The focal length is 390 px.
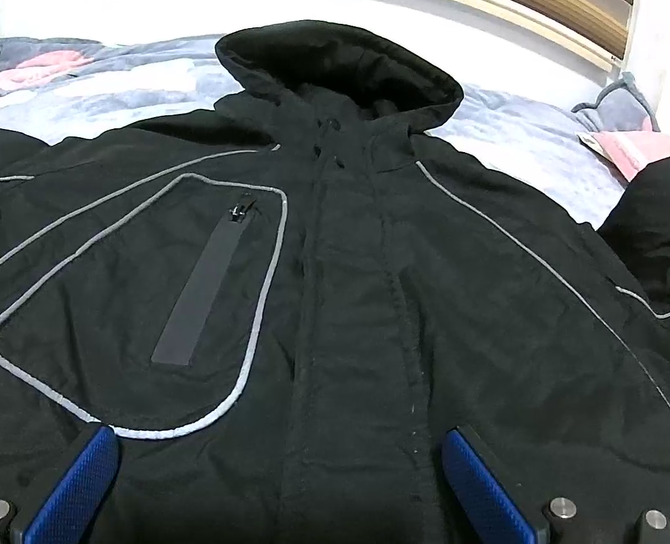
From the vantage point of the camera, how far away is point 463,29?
0.72 m

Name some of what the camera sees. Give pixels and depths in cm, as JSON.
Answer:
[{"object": "bed", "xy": [135, 87], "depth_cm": 44.4}, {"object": "black jacket", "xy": [284, 275], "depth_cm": 16.5}, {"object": "grey-piped chest pocket", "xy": [172, 300], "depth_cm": 13.9}]

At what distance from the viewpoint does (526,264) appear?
219 millimetres

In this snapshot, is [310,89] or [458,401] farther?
[310,89]

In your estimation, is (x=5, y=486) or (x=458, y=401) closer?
(x=5, y=486)

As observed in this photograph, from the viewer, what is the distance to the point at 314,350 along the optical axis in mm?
131

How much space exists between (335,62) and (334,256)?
0.33 m

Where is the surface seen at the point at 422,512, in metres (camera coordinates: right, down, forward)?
(0.026, 0.063, 0.088)

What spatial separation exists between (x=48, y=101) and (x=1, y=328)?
47.4cm

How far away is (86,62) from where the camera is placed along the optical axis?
0.64 metres

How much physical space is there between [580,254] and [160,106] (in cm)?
44.8

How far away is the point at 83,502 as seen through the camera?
0.06 meters

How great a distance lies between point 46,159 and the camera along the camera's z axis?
0.719 ft

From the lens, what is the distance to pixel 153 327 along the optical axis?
12.6cm

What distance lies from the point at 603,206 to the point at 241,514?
0.55 m

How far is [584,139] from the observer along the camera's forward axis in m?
0.67

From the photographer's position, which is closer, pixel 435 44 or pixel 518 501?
pixel 518 501

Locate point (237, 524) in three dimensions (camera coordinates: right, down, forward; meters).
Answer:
(-0.022, 0.060, 0.076)
